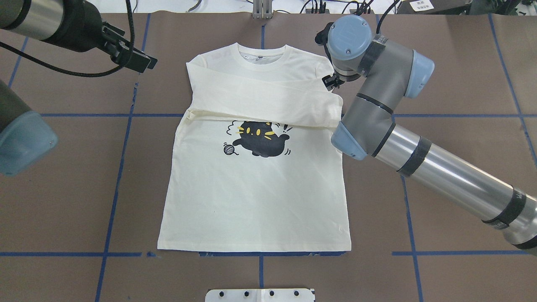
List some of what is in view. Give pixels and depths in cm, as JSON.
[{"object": "aluminium frame post", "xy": [262, 9], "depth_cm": 99.1}]
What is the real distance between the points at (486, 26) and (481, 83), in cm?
24.9
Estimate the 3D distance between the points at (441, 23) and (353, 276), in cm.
90.5
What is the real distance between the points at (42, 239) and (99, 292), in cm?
21.5
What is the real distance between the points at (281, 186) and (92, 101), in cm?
63.8
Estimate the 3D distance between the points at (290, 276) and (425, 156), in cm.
44.0
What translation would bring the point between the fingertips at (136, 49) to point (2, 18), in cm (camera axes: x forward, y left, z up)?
-22.3, 4.7, -4.2
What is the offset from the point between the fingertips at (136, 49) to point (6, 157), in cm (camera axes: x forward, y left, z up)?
-20.8, 5.5, -19.6
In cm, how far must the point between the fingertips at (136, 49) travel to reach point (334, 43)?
36.3
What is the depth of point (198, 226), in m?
0.78
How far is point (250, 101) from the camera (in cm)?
90.6
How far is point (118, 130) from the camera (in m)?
0.87
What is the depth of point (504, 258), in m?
0.76
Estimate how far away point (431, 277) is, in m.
0.74
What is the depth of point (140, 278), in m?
0.73
